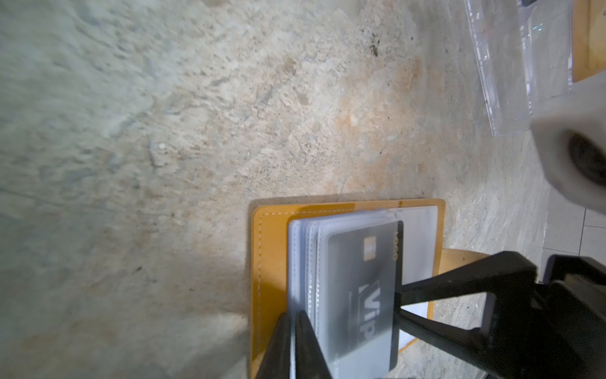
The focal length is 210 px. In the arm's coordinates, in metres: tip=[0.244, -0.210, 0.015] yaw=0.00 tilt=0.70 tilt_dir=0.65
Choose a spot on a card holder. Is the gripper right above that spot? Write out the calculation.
Card holder: at (271, 263)
Going straight down, the gripper lands at: (290, 315)
Gap right in the picture ≈ -0.011 m
Gap up in the picture ≈ 0.026 m
Picture right, in the arm's axes = (cos(yaw), sin(yaw)) = (cos(0.00), sin(0.00)) = (1.000, 0.000)
Picture up, in the arm's axes = (-sin(yaw), cos(yaw)) = (0.000, 1.000)
Move = gap right × picture right + gap up × picture up = -0.011 × (1.000, 0.000) + 0.026 × (0.000, 1.000) = (-0.011, 0.026) m
New position = tip + move = (0.244, -0.210) + (-0.011, 0.026) = (0.233, -0.184) m
Length of the move = √((-0.011)² + 0.026²) = 0.028 m
Lined up (within 0.02 m)? 0.028 ≥ 0.02, so no
